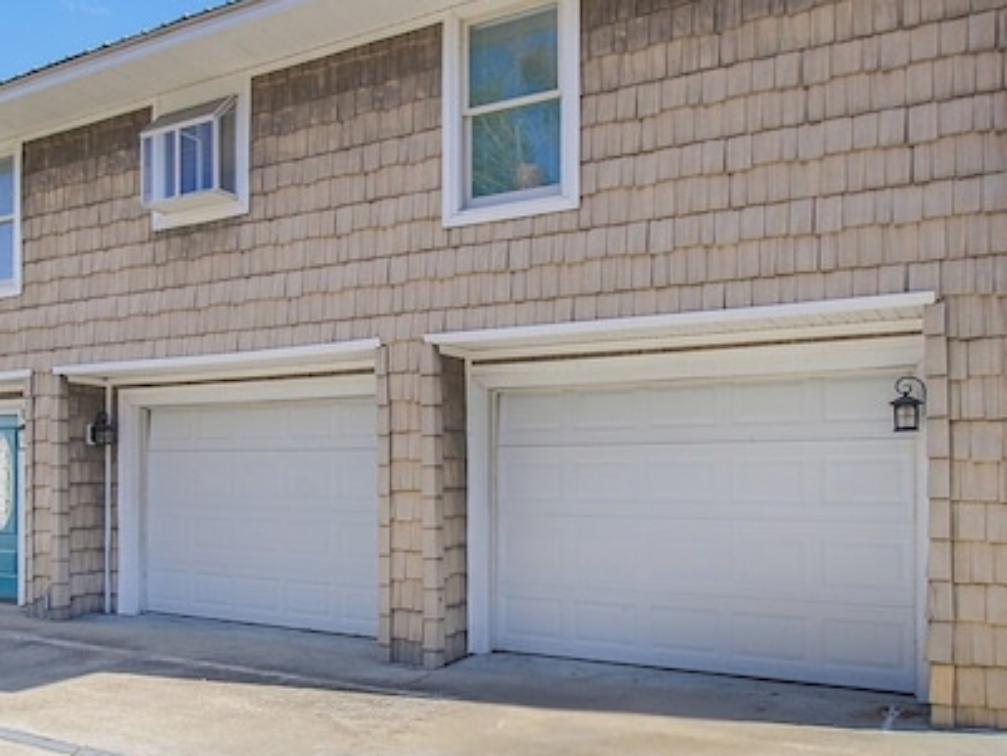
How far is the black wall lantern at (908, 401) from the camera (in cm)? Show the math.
Edge pixels: (912, 375), (902, 433)
Actual size ≈ 37.4 cm
Size in pixels = √((912 - 902)² + (433 - 375)²) = 59 px
Focal length ≈ 950 px
Distance = focal length × actual size / size in pixels = 950 × 37.4 / 59 = 602.2 cm
